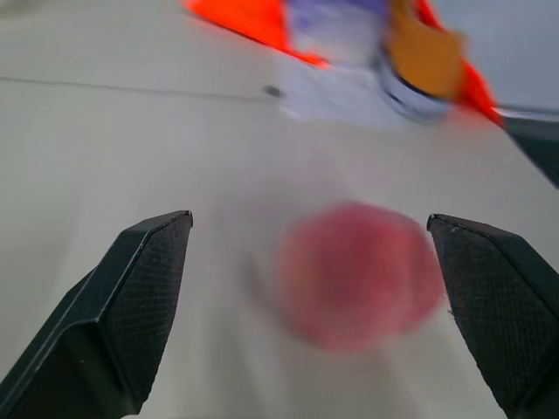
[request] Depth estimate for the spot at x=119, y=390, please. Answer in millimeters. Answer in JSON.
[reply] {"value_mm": 65}
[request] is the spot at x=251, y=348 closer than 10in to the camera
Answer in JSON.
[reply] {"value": true}
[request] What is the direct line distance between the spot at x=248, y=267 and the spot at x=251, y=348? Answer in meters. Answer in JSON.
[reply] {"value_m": 0.038}
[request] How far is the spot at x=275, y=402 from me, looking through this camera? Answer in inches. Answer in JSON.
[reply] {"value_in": 5.5}
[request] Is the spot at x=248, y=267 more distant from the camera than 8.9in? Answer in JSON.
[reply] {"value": false}
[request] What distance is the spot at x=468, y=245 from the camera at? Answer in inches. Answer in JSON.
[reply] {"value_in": 3.3}
